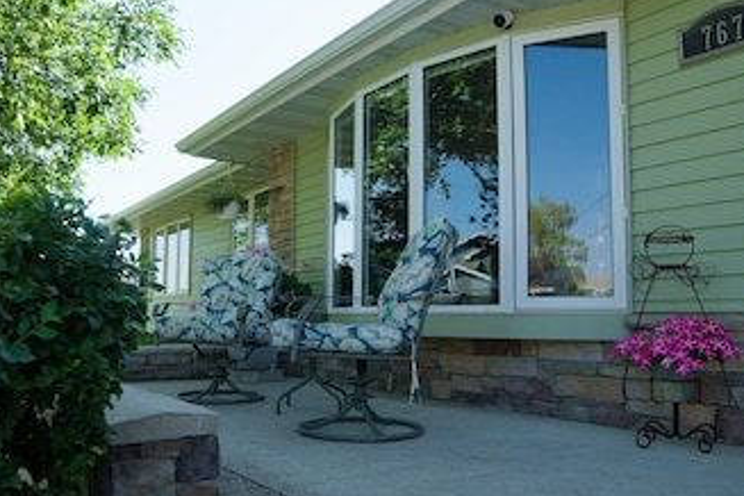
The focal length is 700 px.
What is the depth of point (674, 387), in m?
3.080
